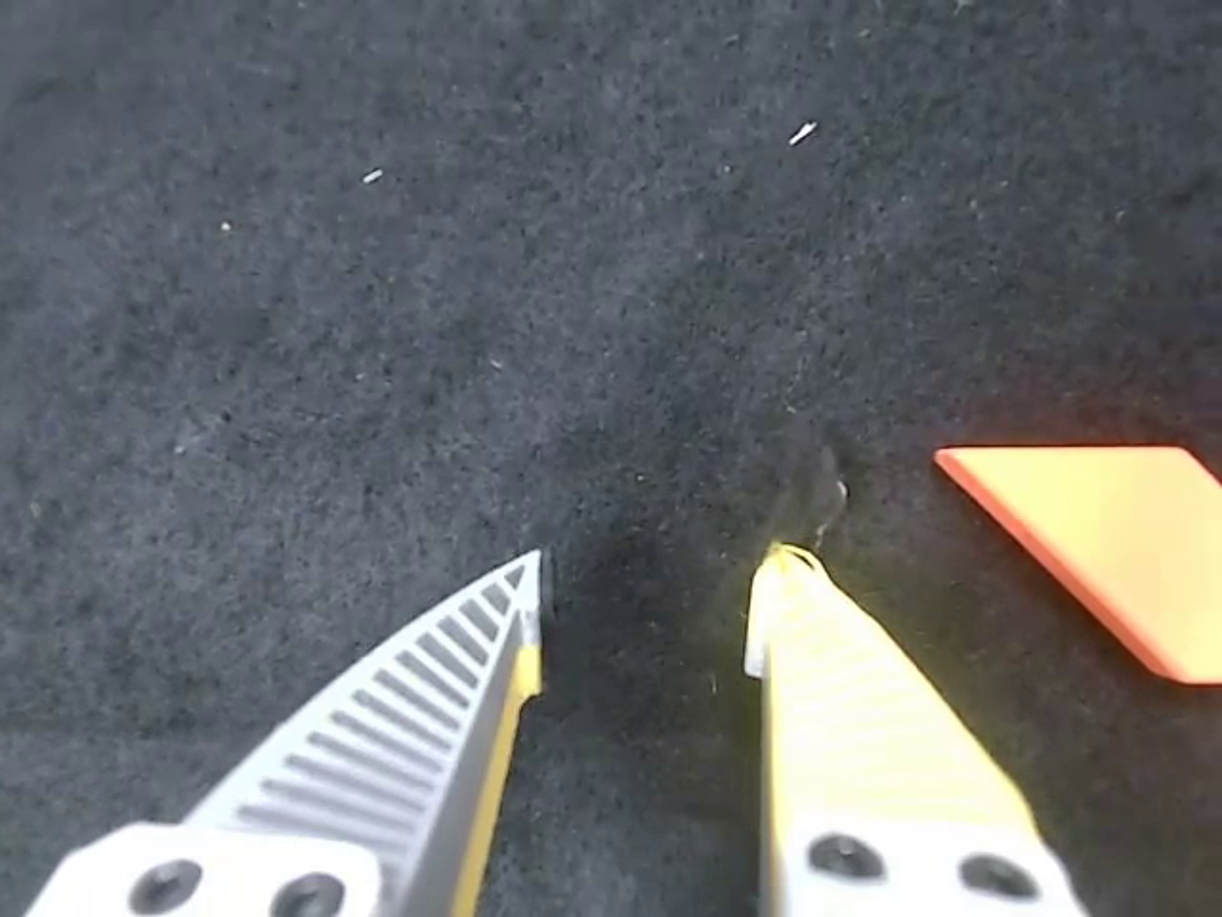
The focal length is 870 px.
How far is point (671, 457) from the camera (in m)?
0.13
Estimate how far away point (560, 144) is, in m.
0.13
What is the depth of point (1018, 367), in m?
0.13
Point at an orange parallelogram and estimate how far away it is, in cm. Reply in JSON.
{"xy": [1117, 545], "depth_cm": 13.0}
